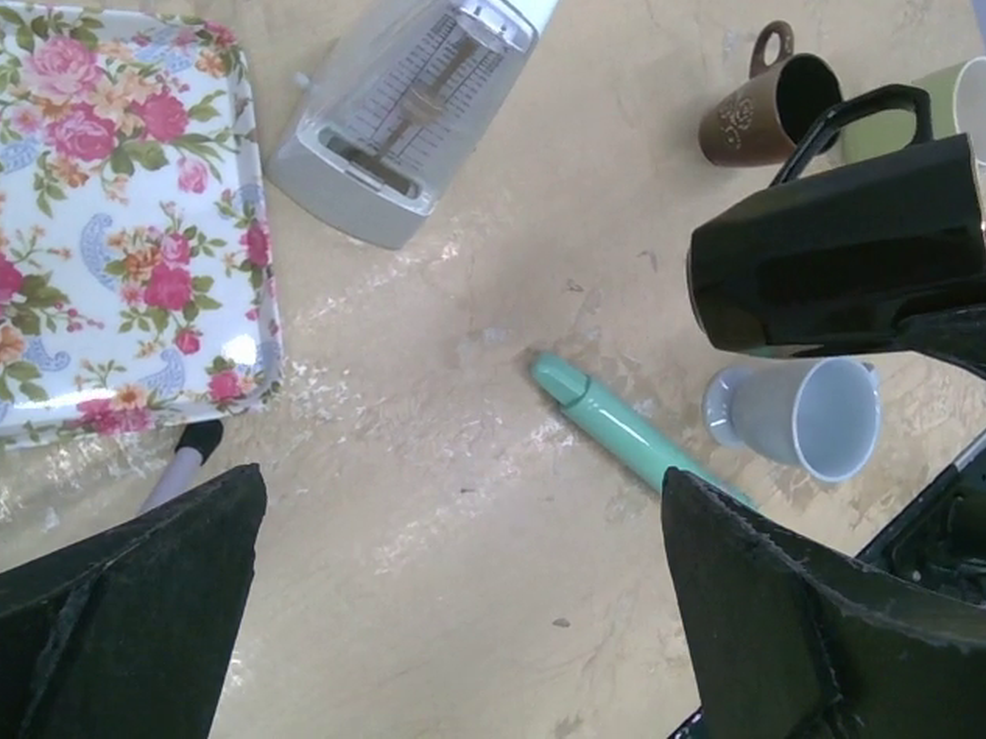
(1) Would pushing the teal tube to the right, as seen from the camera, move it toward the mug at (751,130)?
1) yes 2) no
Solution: 1) yes
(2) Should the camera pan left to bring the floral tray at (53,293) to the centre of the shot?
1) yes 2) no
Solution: 1) yes
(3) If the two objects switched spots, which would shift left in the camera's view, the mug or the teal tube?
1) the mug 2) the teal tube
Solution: 1) the mug
